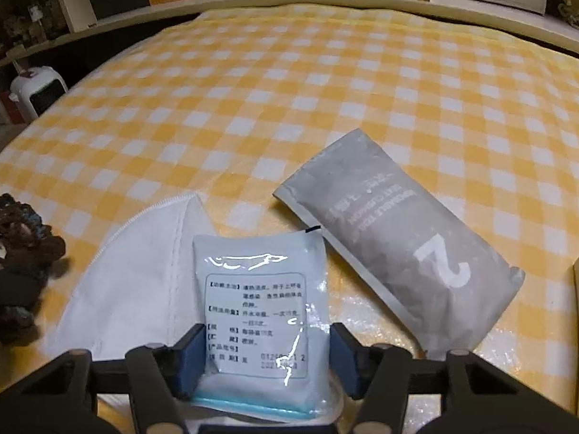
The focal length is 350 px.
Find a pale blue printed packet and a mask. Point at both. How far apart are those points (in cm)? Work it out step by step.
Pale blue printed packet: pixel (258, 293), depth ~ 13.9 cm
Mask: pixel (134, 274), depth ~ 18.6 cm
Difference across the image ~ 7.1 cm
Depth difference = 18.6 - 13.9 = 4.7 cm
Straight-line distance = sqrt(difference across the image**2 + depth difference**2) = sqrt(7.1**2 + 4.7**2) = 8.5 cm
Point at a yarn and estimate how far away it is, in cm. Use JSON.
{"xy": [7, 240], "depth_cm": 17.0}
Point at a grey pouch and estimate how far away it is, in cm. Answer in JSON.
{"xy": [401, 240], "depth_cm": 16.6}
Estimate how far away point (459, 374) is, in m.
0.073
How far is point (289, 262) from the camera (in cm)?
14.4
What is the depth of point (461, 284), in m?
0.149
